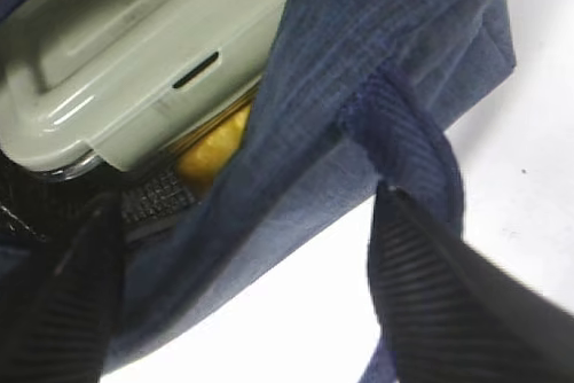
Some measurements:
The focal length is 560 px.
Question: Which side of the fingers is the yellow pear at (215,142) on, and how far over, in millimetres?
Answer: left by 10

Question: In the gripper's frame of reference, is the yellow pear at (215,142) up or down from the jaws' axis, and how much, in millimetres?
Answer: down by 27

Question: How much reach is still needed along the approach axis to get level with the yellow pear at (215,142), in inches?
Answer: 3.6

